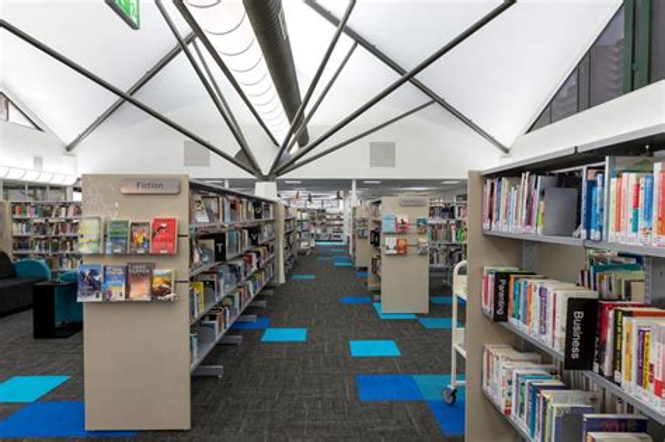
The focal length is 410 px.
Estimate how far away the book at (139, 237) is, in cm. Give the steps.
Edges: (139, 221), (139, 253)
Real size ≈ 23.2 cm
Size in pixels = 253 - 221 = 32 px
Distance from the camera = focal length * real size / size in pixels = 410 * 23.2 / 32 = 297.2 cm
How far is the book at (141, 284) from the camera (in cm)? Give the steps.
Edges: (140, 262), (140, 301)
Real size ≈ 28.1 cm
Size in pixels = 301 - 262 = 39 px
Distance from the camera = focal length * real size / size in pixels = 410 * 28.1 / 39 = 295.4 cm
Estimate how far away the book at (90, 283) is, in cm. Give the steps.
Edges: (90, 263), (90, 302)
Real size ≈ 27.3 cm
Size in pixels = 302 - 263 = 39 px
Distance from the camera = focal length * real size / size in pixels = 410 * 27.3 / 39 = 287.0 cm
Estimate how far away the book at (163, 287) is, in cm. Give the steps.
Edges: (163, 269), (163, 300)
Real size ≈ 23.1 cm
Size in pixels = 300 - 269 = 31 px
Distance from the camera = focal length * real size / size in pixels = 410 * 23.1 / 31 = 305.5 cm
